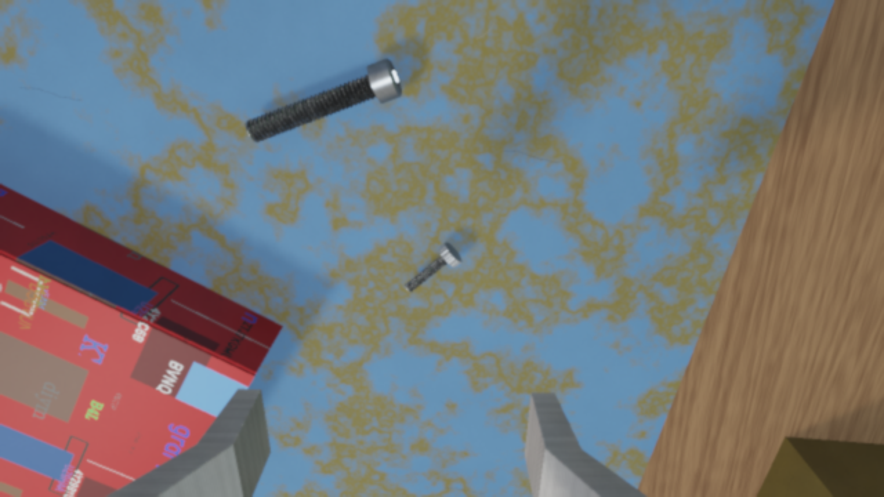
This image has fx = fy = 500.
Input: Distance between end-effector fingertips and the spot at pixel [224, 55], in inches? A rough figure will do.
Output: Approximately 5 inches.
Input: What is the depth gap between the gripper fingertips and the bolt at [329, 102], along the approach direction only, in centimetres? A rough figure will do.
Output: Still 7 centimetres.
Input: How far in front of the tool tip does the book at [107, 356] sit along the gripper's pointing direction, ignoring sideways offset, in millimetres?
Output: Something like 47 millimetres.
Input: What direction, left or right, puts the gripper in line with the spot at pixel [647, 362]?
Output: That's right.
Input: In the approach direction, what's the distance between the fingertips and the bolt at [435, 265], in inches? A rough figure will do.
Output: 3 inches.
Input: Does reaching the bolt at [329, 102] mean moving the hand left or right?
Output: My answer: left.
